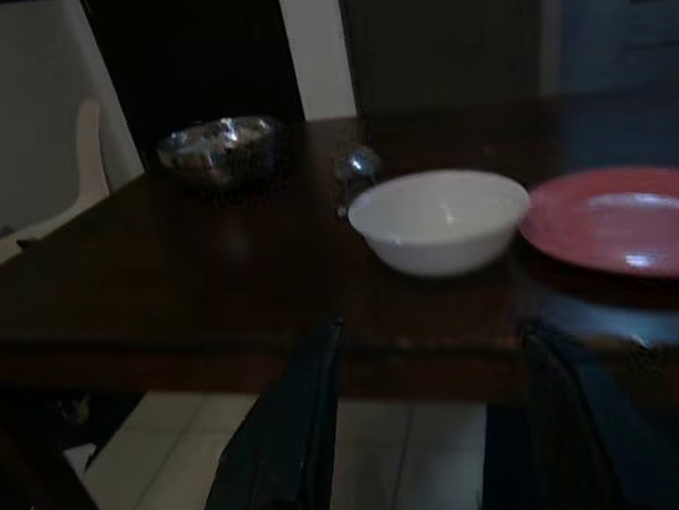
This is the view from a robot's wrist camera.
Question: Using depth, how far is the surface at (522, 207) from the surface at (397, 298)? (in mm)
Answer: approximately 126 millimeters

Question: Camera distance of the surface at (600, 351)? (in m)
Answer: approximately 0.327 meters

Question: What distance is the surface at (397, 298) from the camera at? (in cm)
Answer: approximately 41.7 centimeters

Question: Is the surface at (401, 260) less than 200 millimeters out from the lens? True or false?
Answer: false

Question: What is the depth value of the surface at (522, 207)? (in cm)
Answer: approximately 42.6 centimeters

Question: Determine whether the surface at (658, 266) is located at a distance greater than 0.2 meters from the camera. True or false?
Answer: true

